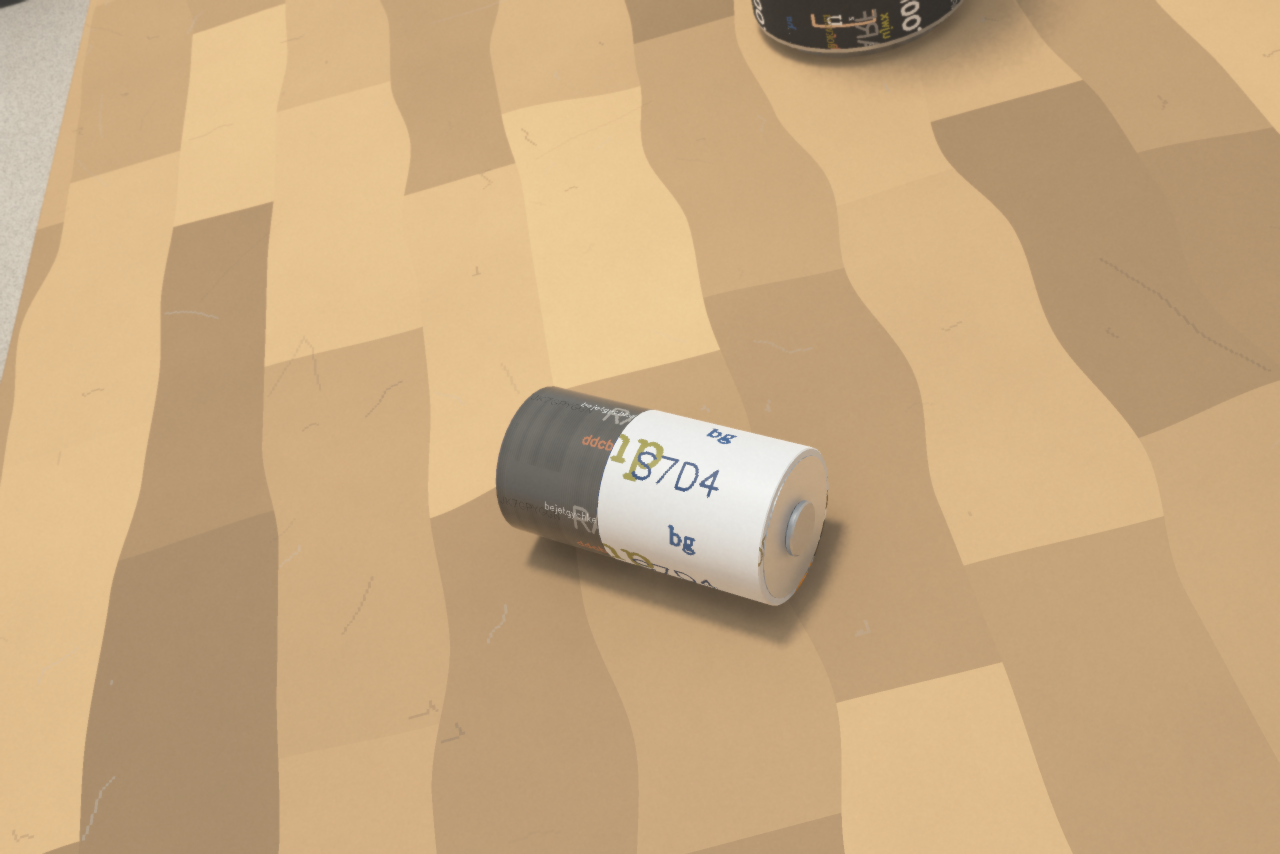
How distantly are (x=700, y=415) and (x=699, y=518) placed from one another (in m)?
0.049

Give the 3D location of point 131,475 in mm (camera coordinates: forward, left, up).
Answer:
(290, 104, -10)

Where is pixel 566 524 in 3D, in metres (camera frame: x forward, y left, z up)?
(0.234, 0.012, -0.016)

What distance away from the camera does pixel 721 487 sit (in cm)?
21.8

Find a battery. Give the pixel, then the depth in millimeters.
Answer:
(664,492), 222 millimeters

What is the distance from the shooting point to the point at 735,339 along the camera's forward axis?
277 millimetres

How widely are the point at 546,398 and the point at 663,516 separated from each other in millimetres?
33

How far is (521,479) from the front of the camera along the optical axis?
235 millimetres

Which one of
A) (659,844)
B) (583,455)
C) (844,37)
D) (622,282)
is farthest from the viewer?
(844,37)

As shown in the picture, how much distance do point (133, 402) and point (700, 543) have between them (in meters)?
0.149

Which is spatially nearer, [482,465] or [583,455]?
[583,455]

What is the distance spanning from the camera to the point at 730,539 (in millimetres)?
217

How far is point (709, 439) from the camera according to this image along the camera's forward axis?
225 mm

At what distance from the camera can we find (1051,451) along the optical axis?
24.1 centimetres

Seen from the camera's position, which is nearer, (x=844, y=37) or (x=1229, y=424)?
(x=1229, y=424)

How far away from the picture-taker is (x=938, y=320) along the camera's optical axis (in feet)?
0.879

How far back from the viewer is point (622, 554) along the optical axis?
232 millimetres
